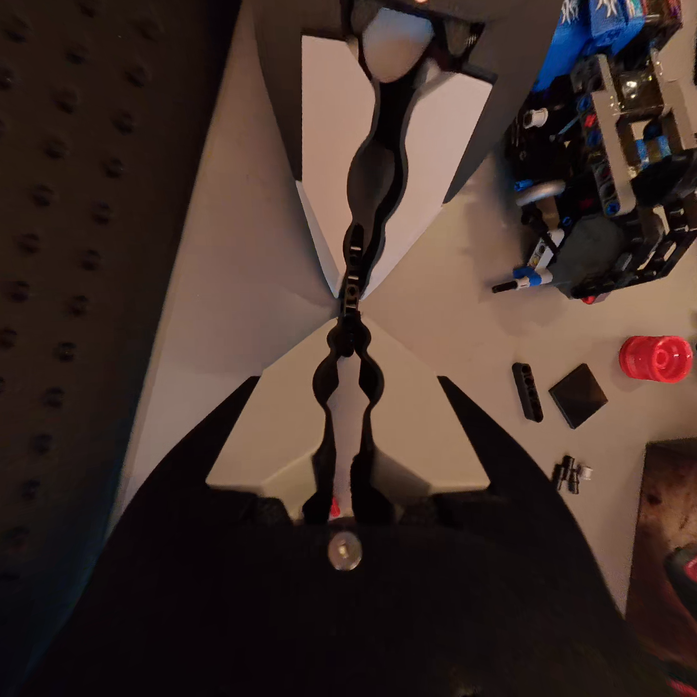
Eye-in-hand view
- Quick one: the spot at <371, 51> or the spot at <520, 163>, which is farther out from the camera?
- the spot at <520, 163>
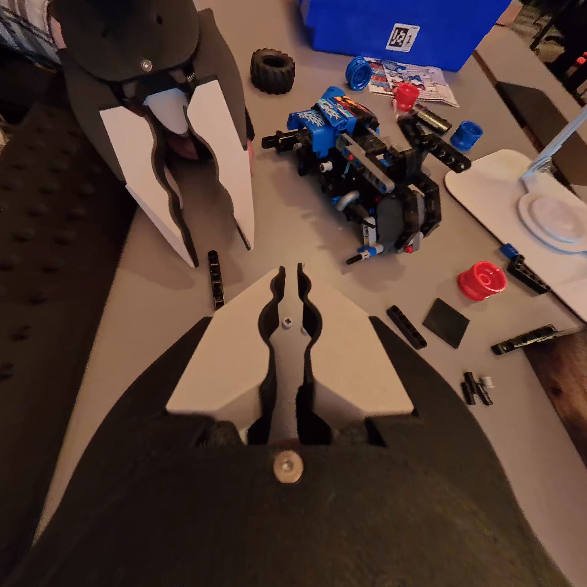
- Quick one: the spot at <463, 358> or the spot at <429, 37>, which is farther out from the camera?
- the spot at <429, 37>
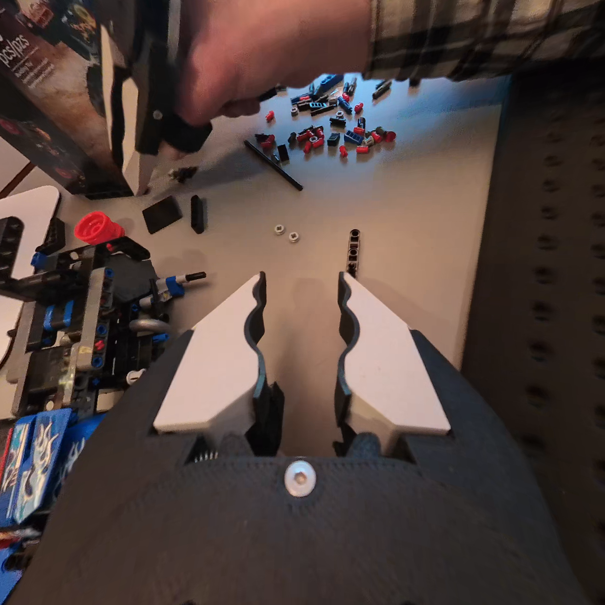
- Quick one: the spot at <176, 206> or the spot at <253, 449>, which is farther out from the camera?
- the spot at <176, 206>
